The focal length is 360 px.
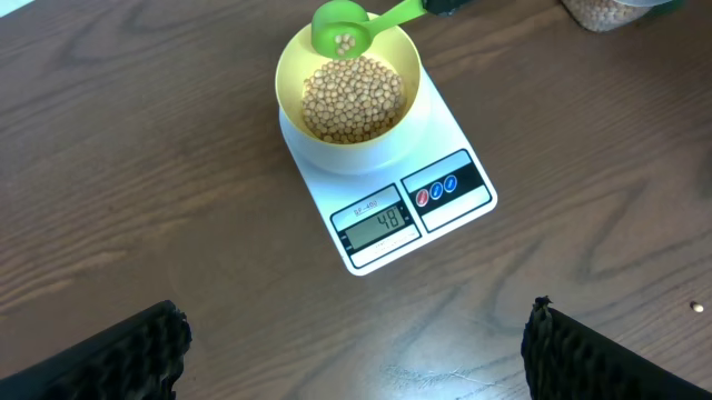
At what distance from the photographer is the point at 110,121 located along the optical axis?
1.293ft

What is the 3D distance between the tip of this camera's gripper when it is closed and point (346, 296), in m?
0.246

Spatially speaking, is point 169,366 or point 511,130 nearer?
point 169,366

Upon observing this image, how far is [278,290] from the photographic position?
34.1 centimetres

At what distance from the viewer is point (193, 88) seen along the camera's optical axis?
39.4cm

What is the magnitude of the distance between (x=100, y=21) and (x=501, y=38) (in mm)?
459

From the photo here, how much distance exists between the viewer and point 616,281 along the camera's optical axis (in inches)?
12.48

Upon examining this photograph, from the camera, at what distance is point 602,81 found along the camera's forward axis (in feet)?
1.168

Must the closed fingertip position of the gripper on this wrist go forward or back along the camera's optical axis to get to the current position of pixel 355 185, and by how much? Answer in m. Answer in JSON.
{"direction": "forward", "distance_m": 0.236}

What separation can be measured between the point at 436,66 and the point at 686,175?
0.255 metres

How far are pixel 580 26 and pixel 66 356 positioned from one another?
0.465 meters

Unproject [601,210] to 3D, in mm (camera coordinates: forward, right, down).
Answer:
(331, 224, 9)

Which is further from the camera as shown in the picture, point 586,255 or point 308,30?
point 586,255

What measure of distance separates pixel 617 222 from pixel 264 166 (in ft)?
1.116

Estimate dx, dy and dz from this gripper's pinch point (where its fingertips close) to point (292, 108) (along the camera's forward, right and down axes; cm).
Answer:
(21.0, -5.5, -11.2)

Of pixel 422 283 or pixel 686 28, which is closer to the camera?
pixel 422 283

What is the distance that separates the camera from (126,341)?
7.4cm

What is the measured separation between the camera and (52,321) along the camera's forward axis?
353mm

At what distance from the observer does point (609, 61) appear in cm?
36.0

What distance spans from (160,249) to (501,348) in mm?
335

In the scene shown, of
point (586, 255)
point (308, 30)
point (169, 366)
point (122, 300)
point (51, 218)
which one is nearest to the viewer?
point (169, 366)

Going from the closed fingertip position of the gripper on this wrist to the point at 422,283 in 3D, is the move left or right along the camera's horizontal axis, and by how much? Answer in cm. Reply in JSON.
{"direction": "right", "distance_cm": 5.9}

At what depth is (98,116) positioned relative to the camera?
39.7 cm

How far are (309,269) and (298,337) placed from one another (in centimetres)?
6.2

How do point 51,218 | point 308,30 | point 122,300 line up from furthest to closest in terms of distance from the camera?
point 51,218, point 122,300, point 308,30

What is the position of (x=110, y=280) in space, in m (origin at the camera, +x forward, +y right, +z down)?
(0.357, -0.247, 0.080)

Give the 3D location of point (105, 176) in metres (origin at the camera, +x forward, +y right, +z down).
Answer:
(0.381, -0.270, -0.026)
